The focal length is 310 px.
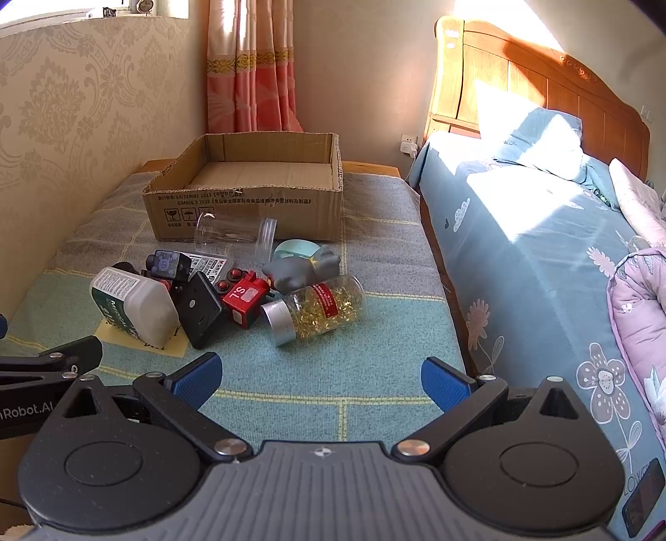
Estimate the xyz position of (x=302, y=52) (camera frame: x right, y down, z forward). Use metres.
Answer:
(-0.089, -1.093, 1.156)

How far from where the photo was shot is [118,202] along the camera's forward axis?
44.1cm

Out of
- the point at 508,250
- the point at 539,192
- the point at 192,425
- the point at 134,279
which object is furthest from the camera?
the point at 539,192

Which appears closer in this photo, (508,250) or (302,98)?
(508,250)

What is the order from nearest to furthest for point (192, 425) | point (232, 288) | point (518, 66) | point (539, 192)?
point (192, 425)
point (232, 288)
point (539, 192)
point (518, 66)

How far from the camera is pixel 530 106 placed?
104.3cm

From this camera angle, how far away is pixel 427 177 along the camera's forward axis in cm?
128.1

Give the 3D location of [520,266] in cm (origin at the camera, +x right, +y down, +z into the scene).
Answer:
(46.2, -4.4, 61.5)

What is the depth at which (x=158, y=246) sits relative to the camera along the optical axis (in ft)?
1.241

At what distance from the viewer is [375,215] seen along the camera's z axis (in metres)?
0.458

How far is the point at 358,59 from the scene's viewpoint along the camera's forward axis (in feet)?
3.883

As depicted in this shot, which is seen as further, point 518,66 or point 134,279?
point 518,66

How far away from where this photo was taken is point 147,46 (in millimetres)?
457

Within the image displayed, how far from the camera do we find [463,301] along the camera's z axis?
0.876 meters

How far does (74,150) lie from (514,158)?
1465mm

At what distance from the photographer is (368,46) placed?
113.1cm

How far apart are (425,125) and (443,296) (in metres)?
1.416

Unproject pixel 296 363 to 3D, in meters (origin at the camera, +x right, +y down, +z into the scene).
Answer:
(-0.023, 0.070, 0.273)

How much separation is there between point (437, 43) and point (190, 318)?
159.3cm

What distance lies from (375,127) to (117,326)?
1.523 metres

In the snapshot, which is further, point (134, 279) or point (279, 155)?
point (279, 155)

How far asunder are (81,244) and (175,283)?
221 mm

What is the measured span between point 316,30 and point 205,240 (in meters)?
1.363
